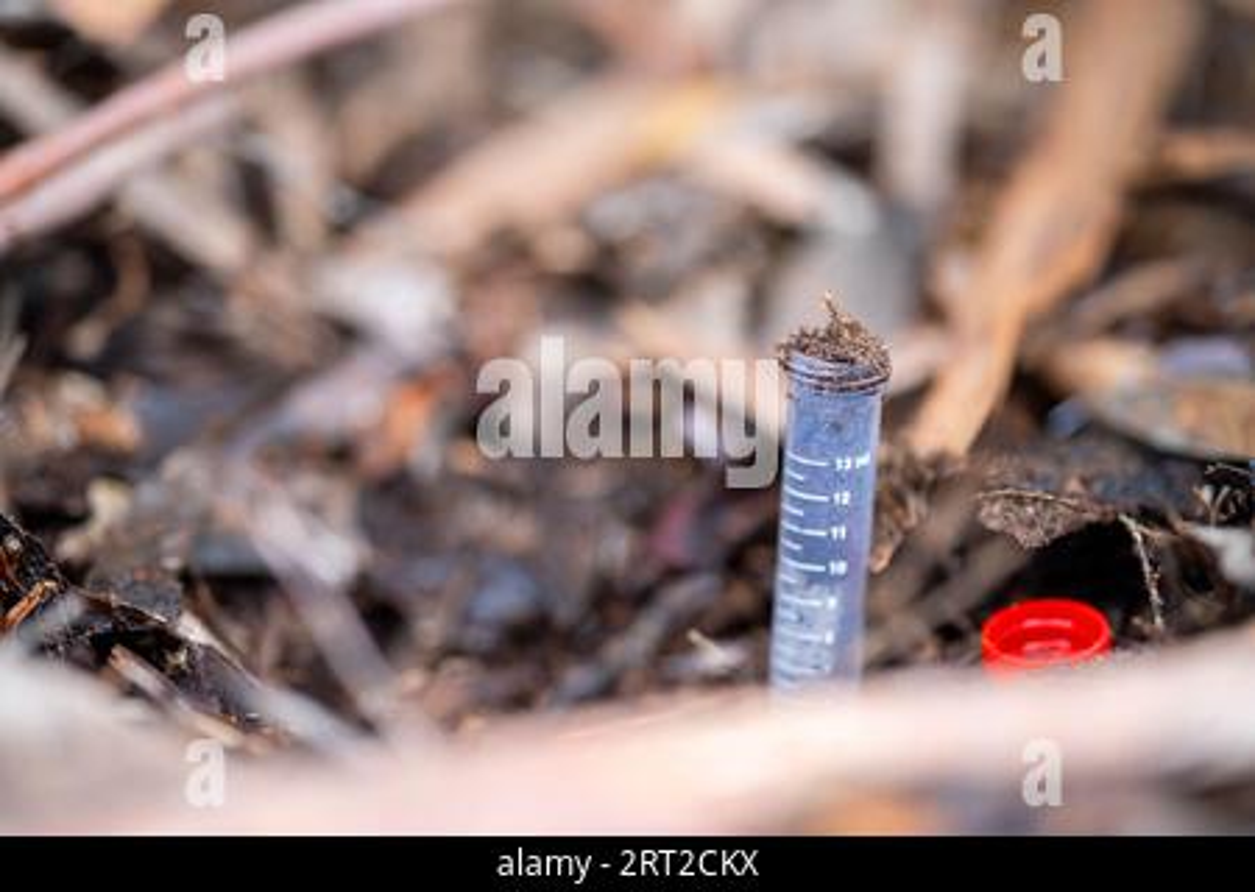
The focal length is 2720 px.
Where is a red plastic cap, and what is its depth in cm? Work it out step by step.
Position in the image: (1044, 636)
Opposite edges: (983, 642), (1108, 628)
Apparent size = √((1108 - 983)² + (642 - 628)²) = 126 px
True size ≈ 2.2 cm
Depth = focal length × true size / apparent size = 2720 × 2.2 / 126 = 47.5 cm
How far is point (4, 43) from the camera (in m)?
0.626
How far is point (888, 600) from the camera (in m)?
0.511
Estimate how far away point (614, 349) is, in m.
0.626
